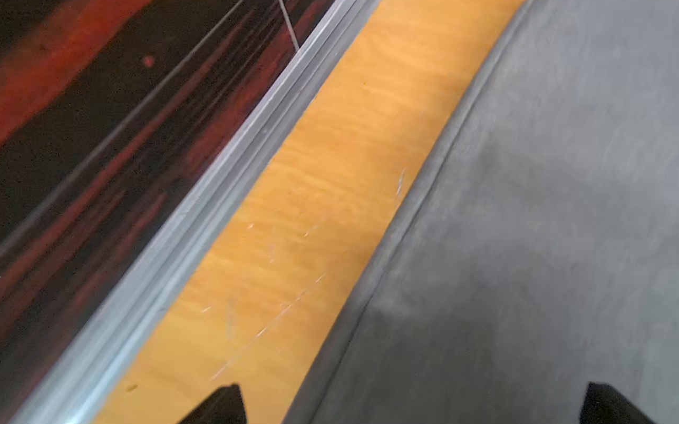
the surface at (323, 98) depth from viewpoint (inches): 11.5
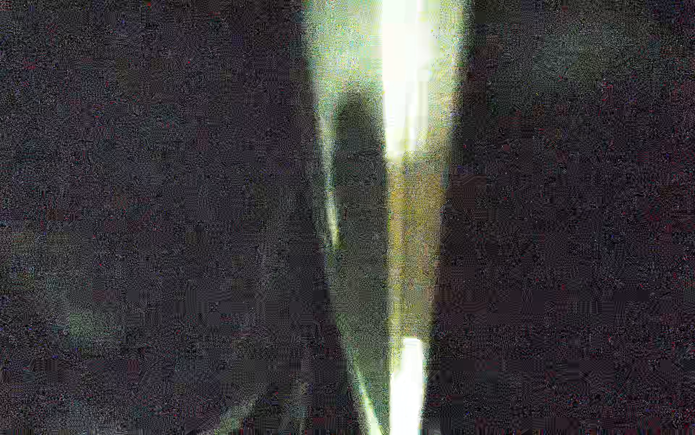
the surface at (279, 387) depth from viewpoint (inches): 2.8
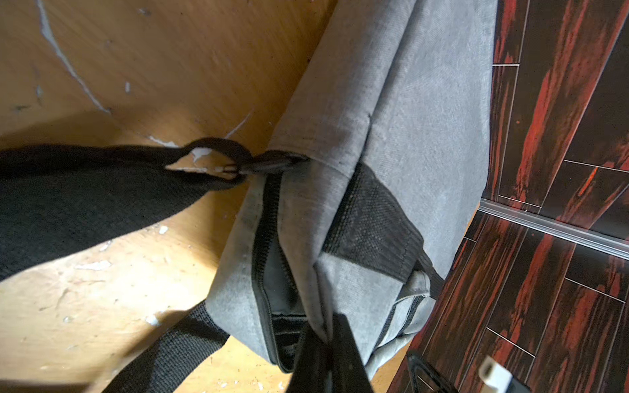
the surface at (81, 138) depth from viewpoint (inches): 3.8
